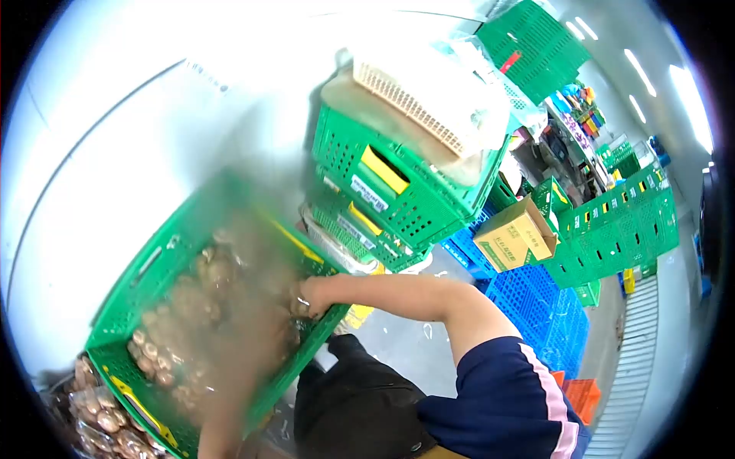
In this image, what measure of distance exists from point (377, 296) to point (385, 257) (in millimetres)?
423

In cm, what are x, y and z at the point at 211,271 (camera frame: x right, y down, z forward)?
(-36.8, 11.6, 49.6)

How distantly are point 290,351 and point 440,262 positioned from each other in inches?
56.99

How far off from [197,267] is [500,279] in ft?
5.824

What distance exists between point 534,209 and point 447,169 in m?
1.117

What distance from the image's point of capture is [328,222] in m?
1.056

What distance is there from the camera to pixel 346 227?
78.5 cm

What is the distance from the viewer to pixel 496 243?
132.2cm

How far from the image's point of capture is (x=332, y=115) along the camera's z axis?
1.522 ft

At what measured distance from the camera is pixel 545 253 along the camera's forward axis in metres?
1.096

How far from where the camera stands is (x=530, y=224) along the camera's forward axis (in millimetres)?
1118

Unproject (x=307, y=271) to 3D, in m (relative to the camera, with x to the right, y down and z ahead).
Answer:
(-0.131, 0.117, 0.576)

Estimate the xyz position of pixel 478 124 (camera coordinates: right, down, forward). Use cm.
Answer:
(30.1, -25.2, 50.4)

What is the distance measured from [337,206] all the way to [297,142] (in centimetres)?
23.5

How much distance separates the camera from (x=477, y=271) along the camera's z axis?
1502mm

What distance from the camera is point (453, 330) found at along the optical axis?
257 mm

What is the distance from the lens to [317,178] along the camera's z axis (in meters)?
0.671
